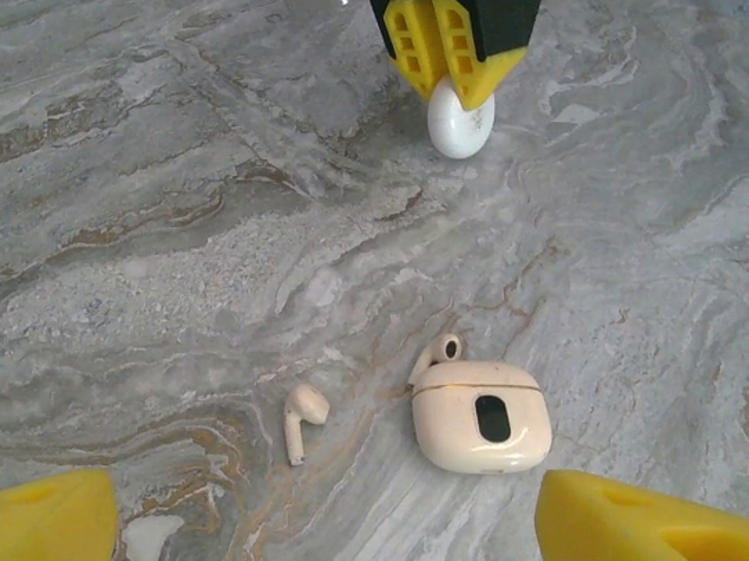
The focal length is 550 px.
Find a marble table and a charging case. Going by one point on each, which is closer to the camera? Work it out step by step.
Marble table: at (76, 172), depth ~ 30.4 cm
Charging case: at (481, 421), depth ~ 20.6 cm
Depths: 20.6 < 30.4
Closer to the camera: charging case
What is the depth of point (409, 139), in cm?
34.1
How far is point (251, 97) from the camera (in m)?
0.356
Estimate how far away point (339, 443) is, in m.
0.221
